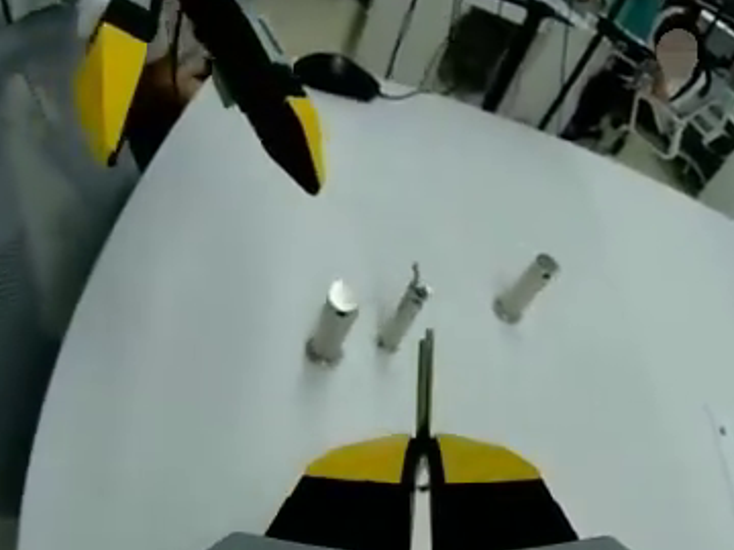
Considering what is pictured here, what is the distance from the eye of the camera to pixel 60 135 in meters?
0.242

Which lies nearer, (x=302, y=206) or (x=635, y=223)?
(x=302, y=206)

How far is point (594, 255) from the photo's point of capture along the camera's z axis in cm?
43.8

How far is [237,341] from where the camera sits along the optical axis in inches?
10.49

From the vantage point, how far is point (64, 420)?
0.196m

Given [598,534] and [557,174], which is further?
[557,174]

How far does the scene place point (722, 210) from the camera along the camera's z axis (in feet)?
7.921

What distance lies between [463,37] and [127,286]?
223.2cm

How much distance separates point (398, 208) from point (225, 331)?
0.197 m

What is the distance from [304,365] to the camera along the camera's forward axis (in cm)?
26.9

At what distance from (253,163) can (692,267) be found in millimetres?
601

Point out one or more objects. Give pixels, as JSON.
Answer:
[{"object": "cotter pin", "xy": [423, 371]}]

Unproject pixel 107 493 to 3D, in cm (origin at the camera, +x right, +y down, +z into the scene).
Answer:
(-14.4, 12.0, 18.2)

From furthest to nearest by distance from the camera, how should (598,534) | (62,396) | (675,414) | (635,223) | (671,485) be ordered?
(635,223) → (675,414) → (671,485) → (598,534) → (62,396)

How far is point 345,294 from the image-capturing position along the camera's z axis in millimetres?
233

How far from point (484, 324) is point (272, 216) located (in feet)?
0.621

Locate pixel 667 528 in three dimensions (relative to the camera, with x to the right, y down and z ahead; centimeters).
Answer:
(23.5, 21.5, 24.4)

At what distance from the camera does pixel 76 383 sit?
0.695ft
